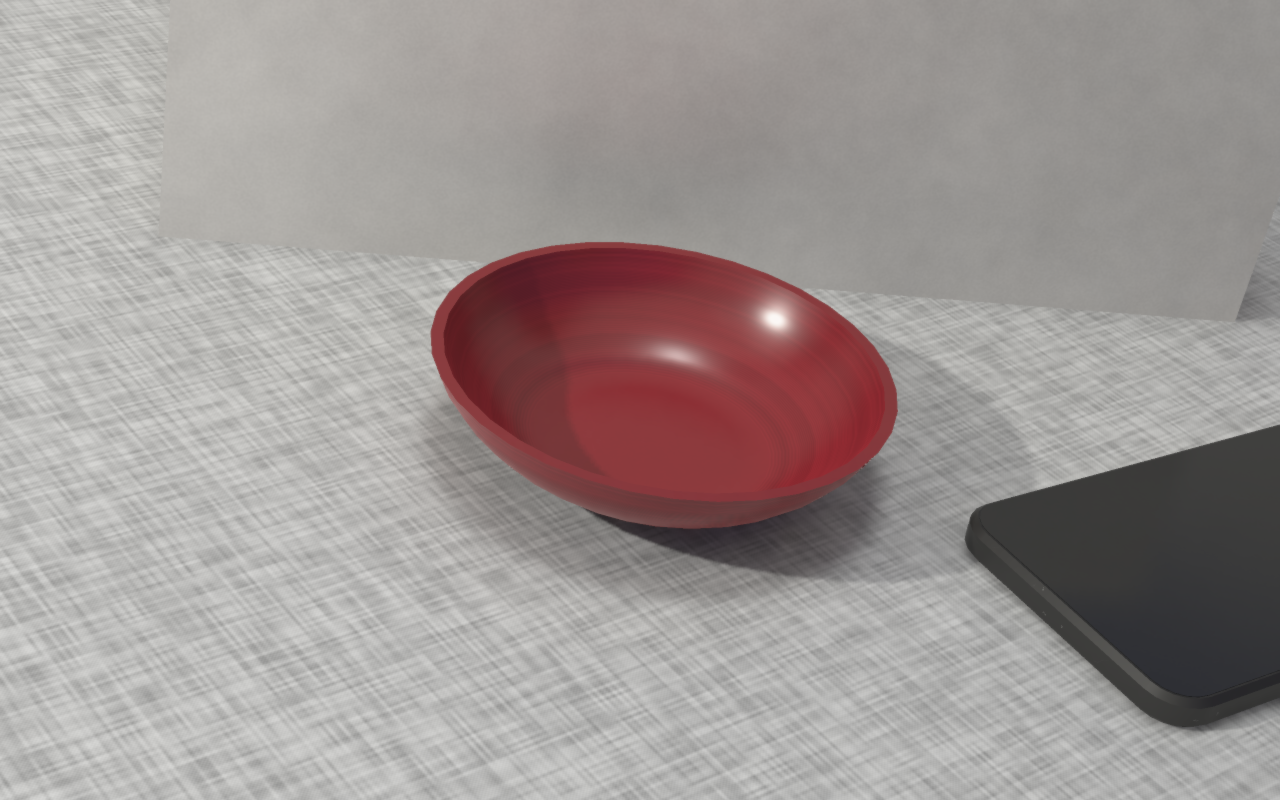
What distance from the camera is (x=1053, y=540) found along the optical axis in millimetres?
516

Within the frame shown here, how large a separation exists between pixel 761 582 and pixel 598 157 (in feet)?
0.458

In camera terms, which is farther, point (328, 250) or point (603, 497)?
point (328, 250)

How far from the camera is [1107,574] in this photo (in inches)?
20.00

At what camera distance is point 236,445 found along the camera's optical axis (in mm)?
510

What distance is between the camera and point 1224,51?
588mm

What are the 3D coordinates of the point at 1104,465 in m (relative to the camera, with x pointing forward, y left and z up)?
(0.562, -0.117, -0.016)

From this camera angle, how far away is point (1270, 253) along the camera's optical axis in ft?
2.224

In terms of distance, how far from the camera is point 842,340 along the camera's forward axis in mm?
546

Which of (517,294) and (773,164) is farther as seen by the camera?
(773,164)

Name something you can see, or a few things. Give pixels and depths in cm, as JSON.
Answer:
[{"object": "bowl", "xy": [661, 382], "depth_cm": 55.4}]

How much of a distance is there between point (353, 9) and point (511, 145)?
5.5 centimetres

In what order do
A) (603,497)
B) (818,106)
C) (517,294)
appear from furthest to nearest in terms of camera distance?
(818,106) → (517,294) → (603,497)

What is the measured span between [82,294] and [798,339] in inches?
6.97

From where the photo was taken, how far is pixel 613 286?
1.843 ft

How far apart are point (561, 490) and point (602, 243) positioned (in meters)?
0.097

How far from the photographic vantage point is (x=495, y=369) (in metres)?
0.535

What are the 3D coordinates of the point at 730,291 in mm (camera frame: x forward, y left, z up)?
(563, -23, 27)
